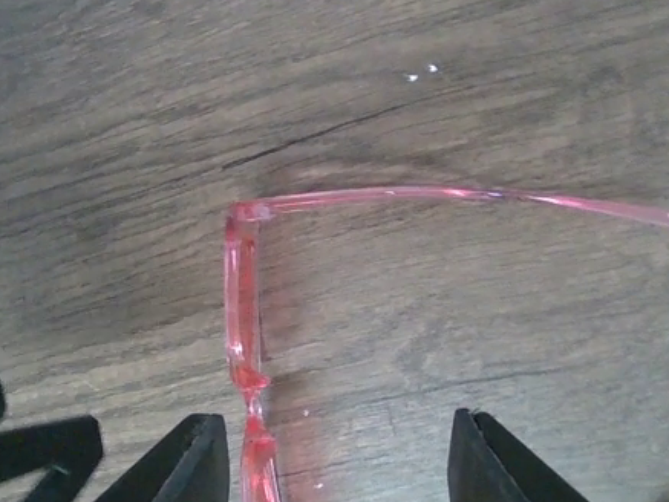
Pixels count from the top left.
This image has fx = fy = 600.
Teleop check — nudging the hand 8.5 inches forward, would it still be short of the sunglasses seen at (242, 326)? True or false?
false
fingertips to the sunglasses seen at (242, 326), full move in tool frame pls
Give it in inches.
left: 1.5 inches, down: 2.4 inches, forward: 5.0 inches
